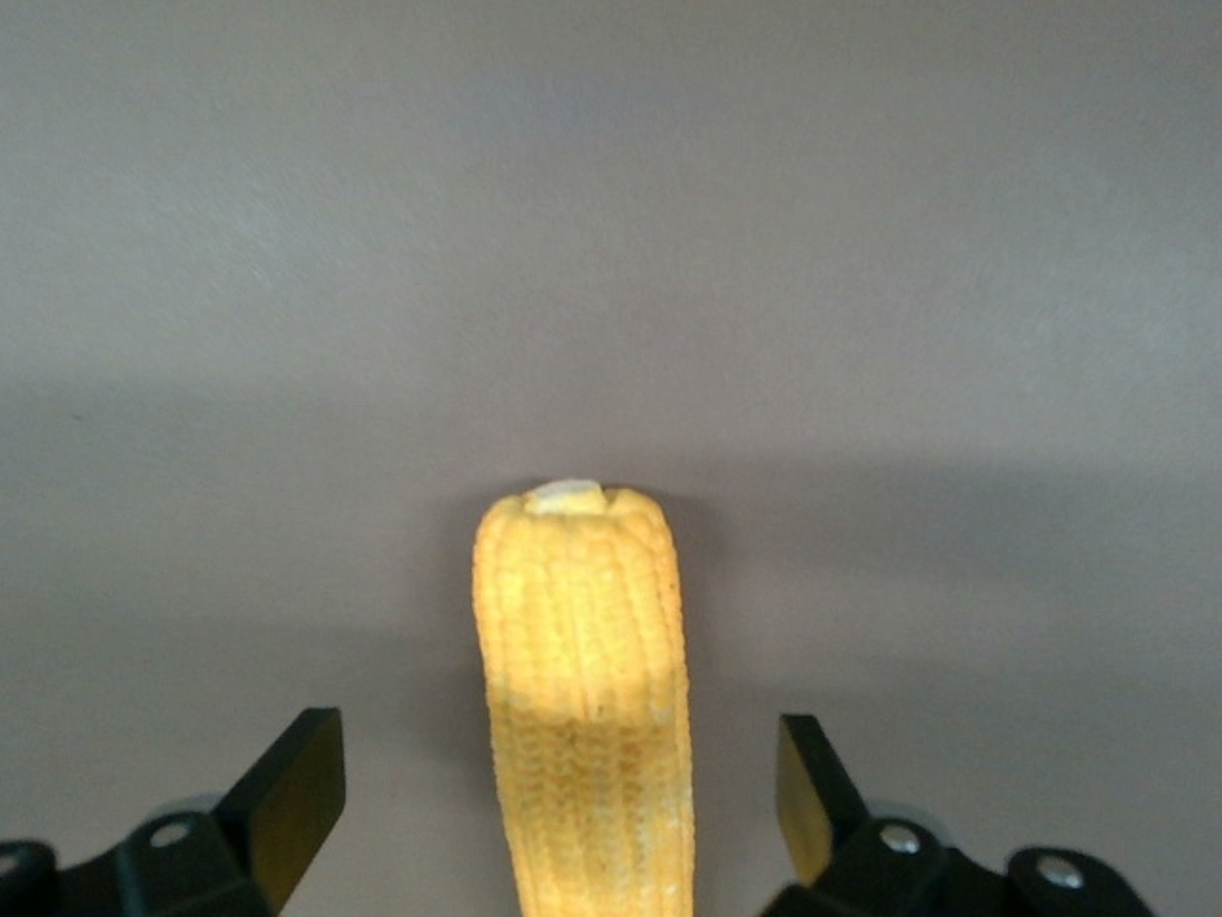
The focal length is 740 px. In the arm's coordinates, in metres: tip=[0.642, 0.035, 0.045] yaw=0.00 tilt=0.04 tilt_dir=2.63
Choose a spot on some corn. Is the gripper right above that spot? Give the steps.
Corn: at (583, 688)
Where the gripper would land: (568, 726)
Error right in the image ≈ 0.004 m
Error up in the image ≈ 0.010 m
Image right, in the arm's axes = (cos(yaw), sin(yaw)) = (cos(0.00), sin(0.00)) = (1.000, 0.000)
Image up, in the arm's axes = (-sin(yaw), cos(yaw)) = (0.000, 1.000)
Move = error right × image right + error up × image up = 0.004 × (1.000, 0.000) + 0.010 × (0.000, 1.000) = (0.004, 0.010) m
Target = tip + move = (0.642, 0.035) + (0.004, 0.010) = (0.646, 0.045) m
Distance to move = √(0.004² + 0.010²) = 0.011 m
Lined up (within 0.02 m)? 0.011 < 0.02, so yes
